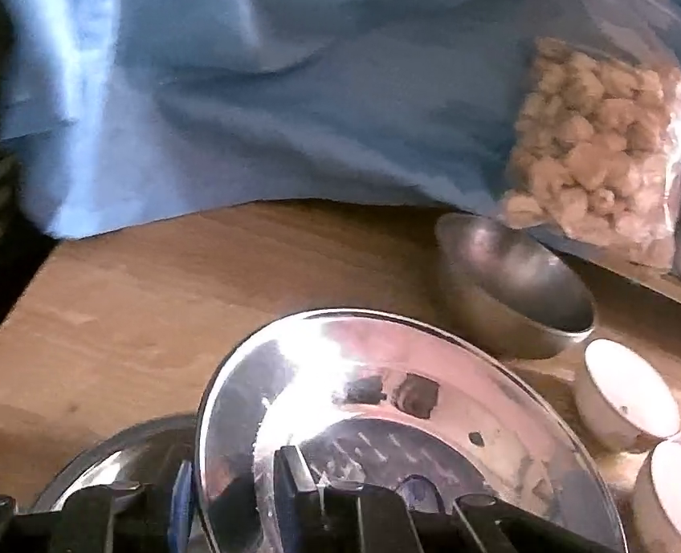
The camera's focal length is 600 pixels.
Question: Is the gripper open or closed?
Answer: The gripper looks open, with its black fingers spread apart.

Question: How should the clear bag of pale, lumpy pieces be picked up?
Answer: Grip it gently so that the bag doesn't tear and the pieces aren't crushed.

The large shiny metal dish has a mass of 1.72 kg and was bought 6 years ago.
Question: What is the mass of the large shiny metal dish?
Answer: 1.72 kg

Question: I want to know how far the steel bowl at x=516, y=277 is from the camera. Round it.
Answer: 41 cm

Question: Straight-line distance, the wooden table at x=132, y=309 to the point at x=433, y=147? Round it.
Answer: 26 cm

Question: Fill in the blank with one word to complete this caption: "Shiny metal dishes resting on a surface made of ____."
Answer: Wood

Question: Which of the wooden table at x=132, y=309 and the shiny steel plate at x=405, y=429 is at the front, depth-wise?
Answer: The shiny steel plate

